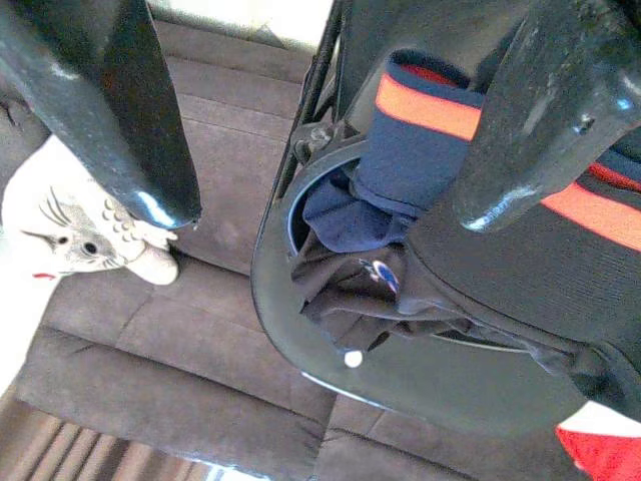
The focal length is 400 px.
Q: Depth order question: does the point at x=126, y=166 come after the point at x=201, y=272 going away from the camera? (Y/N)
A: N
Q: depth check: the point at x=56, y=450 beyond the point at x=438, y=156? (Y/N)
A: Y
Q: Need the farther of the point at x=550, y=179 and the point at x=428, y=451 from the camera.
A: the point at x=428, y=451
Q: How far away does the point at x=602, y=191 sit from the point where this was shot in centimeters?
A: 14.6 cm
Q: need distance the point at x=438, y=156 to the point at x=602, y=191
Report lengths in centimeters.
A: 6.5 cm
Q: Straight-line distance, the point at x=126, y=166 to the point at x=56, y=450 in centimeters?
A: 141.9 cm
